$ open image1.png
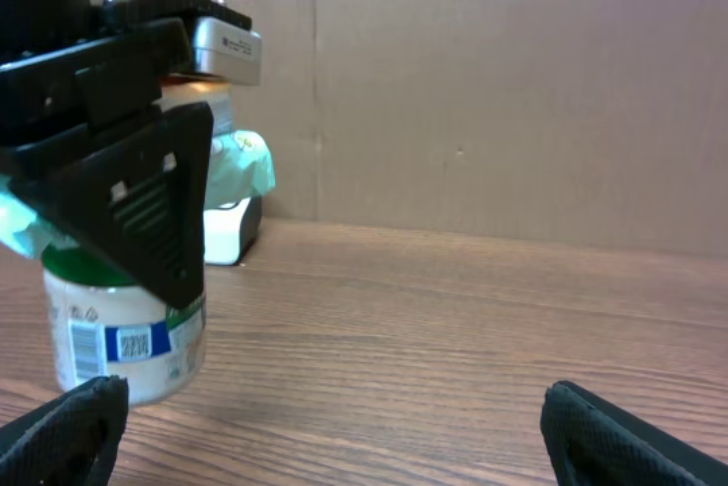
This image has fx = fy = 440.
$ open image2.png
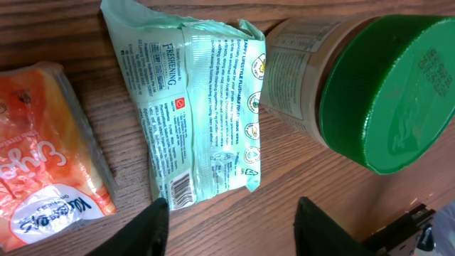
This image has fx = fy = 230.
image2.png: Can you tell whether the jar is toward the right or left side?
right
